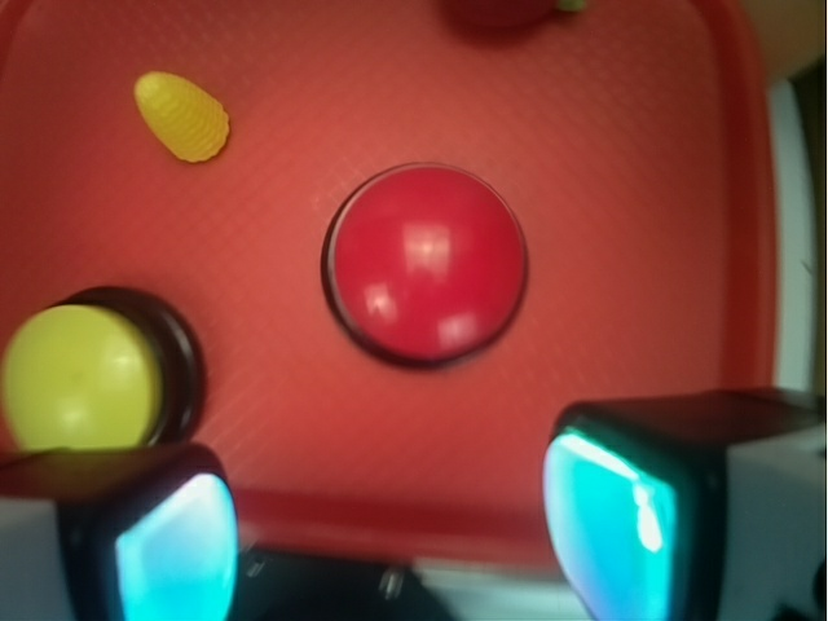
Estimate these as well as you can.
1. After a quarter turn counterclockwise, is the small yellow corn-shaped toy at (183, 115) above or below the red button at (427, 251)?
Below.
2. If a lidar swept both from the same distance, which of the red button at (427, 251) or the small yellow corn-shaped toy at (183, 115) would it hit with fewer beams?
The small yellow corn-shaped toy.
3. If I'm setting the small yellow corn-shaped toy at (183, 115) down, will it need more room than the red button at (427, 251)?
No.
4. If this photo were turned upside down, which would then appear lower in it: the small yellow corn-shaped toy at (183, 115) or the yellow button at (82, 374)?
The small yellow corn-shaped toy.
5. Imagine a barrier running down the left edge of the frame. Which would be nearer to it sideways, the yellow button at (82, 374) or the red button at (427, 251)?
The yellow button.
